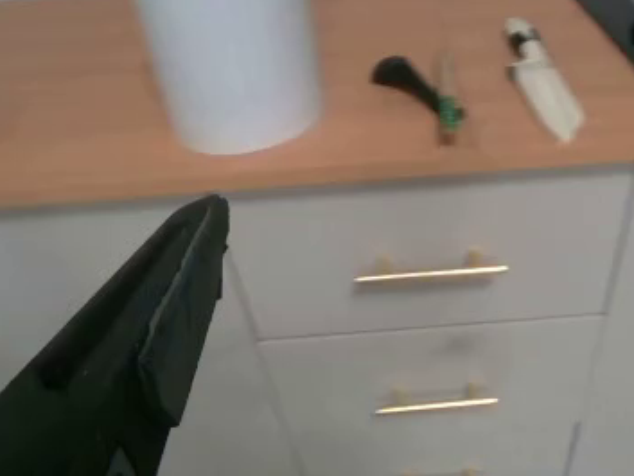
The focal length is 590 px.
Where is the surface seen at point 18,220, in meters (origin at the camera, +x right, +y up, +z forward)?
(-0.265, 0.017, 0.582)

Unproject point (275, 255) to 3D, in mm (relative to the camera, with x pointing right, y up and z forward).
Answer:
(-37, -17, 594)

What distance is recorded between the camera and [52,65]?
2.506 ft

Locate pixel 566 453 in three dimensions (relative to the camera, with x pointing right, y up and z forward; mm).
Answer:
(369, -320, 830)

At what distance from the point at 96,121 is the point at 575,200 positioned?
0.475 metres

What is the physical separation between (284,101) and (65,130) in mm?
235

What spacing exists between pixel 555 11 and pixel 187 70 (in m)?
0.489

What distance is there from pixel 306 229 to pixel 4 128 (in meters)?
0.322

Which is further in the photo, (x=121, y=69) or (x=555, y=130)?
(x=121, y=69)

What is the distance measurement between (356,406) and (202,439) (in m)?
0.220

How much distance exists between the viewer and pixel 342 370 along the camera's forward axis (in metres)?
0.712

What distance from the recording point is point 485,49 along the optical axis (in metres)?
0.647

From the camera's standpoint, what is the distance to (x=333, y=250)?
1.921ft

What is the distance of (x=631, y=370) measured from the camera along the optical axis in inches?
27.33

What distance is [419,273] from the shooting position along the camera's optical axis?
0.593m

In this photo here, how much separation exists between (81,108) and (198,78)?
0.698 ft

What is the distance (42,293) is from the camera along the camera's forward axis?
0.650 m

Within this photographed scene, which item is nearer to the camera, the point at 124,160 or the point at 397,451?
the point at 124,160

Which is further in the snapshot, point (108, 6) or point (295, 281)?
point (108, 6)

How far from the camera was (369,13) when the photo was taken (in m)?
0.783

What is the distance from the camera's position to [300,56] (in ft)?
1.715
